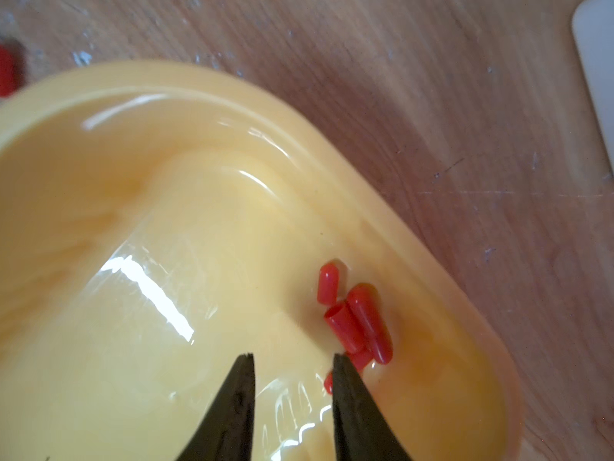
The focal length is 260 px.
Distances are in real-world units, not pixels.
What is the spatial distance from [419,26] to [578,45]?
0.081m

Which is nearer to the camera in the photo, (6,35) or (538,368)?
(6,35)

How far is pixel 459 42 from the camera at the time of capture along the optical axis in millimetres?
122

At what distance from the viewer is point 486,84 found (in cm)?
12.8

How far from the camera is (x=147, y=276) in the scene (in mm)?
118

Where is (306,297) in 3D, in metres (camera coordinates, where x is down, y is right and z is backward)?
(0.031, -0.001, -0.131)

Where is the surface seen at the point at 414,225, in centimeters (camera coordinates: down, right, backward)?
(-0.2, 5.5, -13.5)

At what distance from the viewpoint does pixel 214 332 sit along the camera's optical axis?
0.419 feet

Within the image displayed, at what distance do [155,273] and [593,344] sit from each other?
0.854 feet

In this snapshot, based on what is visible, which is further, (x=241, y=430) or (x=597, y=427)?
(x=597, y=427)

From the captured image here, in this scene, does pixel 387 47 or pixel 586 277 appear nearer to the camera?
pixel 387 47

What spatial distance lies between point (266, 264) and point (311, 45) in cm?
9.4

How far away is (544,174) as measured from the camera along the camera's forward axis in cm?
14.1

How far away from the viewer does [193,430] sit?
0.136 metres

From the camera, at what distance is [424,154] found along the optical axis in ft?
0.425

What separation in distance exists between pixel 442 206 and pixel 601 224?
10.1 centimetres

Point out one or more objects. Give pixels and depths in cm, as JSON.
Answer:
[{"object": "storage box", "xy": [99, 260], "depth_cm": 11.2}]

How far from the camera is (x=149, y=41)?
104 mm
